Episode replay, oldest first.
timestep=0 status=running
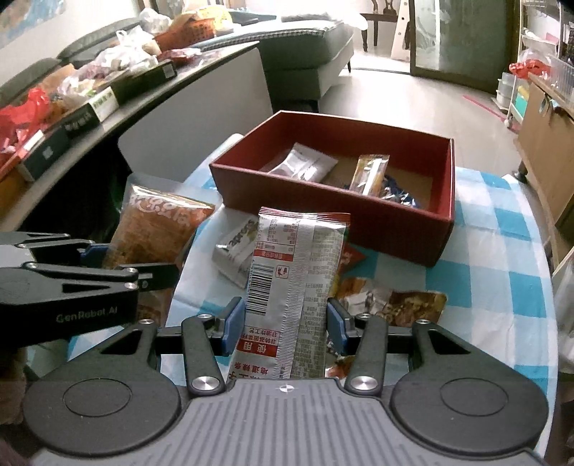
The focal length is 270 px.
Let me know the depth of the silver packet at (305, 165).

Roughly 0.357 m.

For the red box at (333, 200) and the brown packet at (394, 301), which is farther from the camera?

The red box sits farther back.

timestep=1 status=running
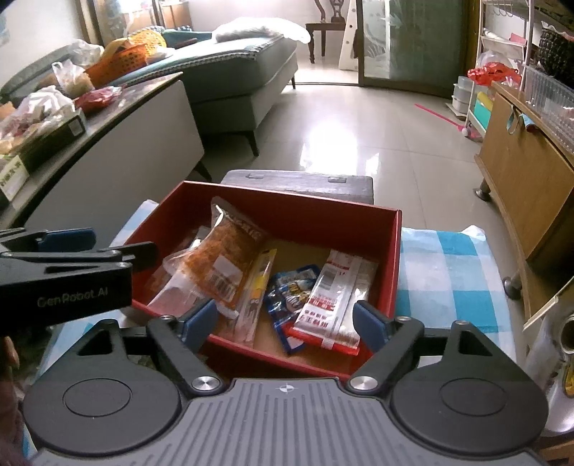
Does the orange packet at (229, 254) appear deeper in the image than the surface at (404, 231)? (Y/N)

N

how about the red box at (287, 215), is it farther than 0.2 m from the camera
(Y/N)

Y

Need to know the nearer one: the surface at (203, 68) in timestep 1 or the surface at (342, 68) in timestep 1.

The surface at (203, 68) in timestep 1 is nearer the lens.

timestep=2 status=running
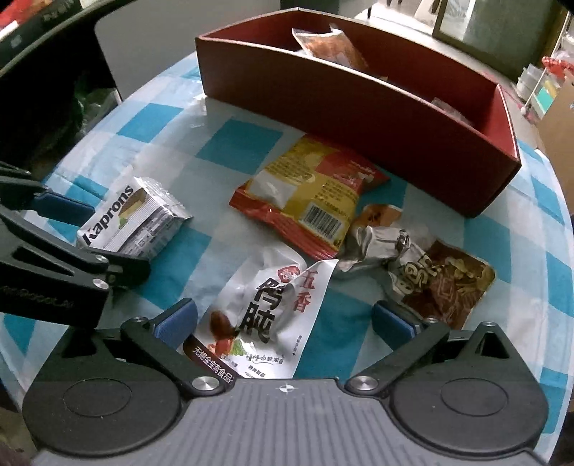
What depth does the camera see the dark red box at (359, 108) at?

Close to 0.170 m.

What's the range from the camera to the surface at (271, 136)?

Maybe 0.213 m.

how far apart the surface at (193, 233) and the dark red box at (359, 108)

They're about 0.145 m apart.

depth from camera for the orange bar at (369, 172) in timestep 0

Its depth is about 0.330 m.

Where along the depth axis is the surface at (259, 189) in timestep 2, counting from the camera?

Somewhere near 0.168 m.

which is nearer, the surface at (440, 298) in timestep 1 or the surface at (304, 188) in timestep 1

the surface at (440, 298) in timestep 1

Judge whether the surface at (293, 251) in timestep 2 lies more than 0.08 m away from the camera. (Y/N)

Y

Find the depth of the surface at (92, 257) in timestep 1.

Estimated at 0.108 m.

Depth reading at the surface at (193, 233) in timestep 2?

0.170 m or so.

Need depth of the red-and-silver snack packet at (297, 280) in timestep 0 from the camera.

Approximately 0.144 m.

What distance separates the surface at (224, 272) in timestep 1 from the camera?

Estimated at 0.273 m.

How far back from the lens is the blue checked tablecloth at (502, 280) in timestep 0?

0.229 m from the camera.

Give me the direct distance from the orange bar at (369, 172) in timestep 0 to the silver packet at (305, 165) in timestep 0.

It's about 0.088 m.

